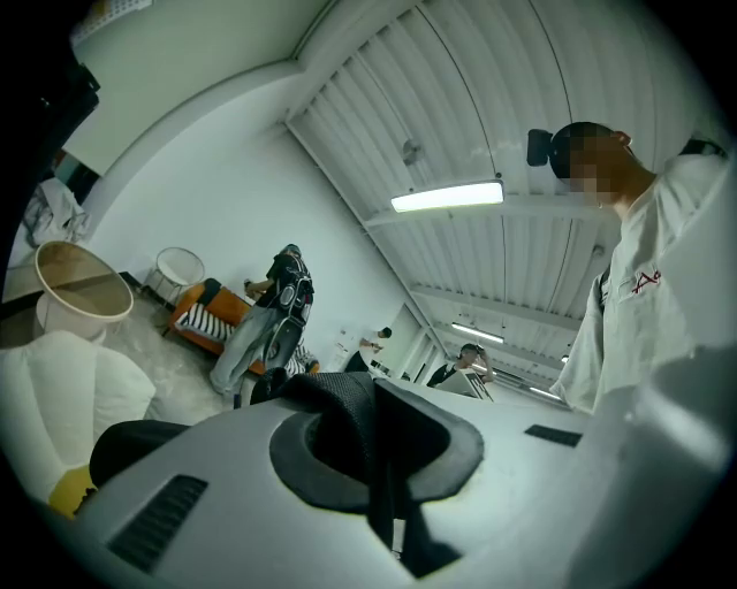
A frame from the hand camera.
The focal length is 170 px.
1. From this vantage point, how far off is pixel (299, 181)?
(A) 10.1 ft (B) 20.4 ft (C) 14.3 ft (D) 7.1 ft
D
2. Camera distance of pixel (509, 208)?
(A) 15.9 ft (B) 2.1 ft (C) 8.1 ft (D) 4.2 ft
D
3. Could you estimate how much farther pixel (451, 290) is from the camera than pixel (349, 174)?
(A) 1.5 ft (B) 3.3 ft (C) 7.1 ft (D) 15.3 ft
B
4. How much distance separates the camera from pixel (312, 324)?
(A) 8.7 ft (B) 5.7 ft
A
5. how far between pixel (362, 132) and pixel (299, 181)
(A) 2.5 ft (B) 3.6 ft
B
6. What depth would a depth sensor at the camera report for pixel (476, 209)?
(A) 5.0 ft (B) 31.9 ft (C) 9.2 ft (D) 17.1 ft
A
